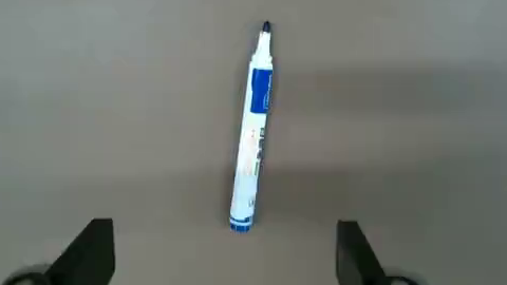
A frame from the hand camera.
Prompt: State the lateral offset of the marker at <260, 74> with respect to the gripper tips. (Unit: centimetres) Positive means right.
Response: 1.4

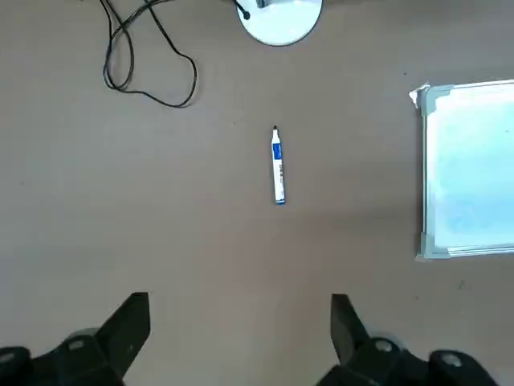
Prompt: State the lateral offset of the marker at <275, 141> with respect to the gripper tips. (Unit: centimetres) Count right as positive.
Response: 3.2

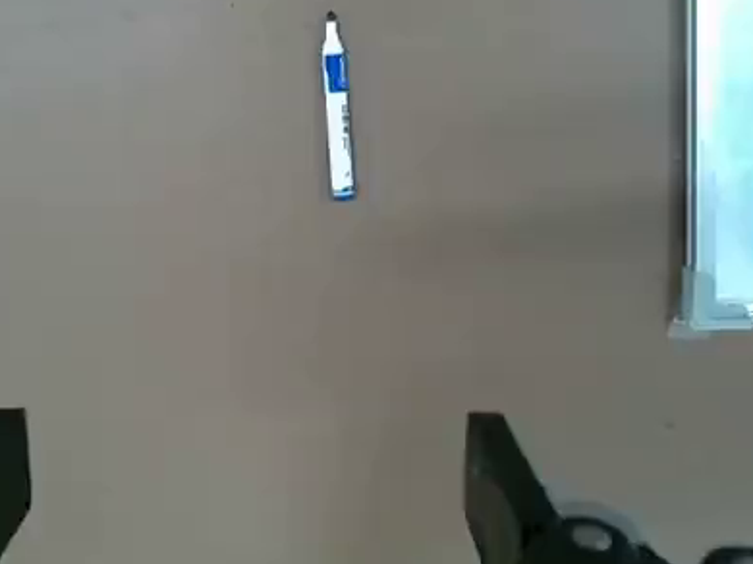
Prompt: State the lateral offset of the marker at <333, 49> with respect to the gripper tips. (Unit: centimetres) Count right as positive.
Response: 3.1

